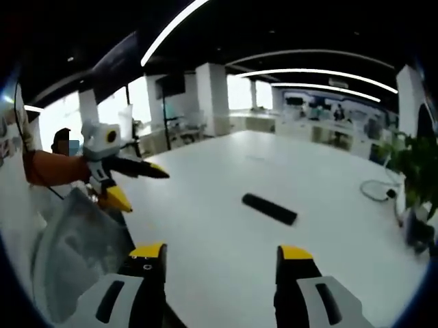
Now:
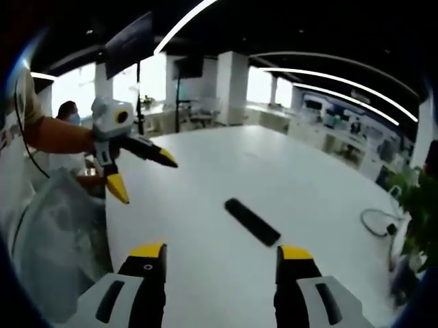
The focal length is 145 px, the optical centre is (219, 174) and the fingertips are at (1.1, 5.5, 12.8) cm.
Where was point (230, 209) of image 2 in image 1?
[247, 202]
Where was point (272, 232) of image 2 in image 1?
[289, 214]
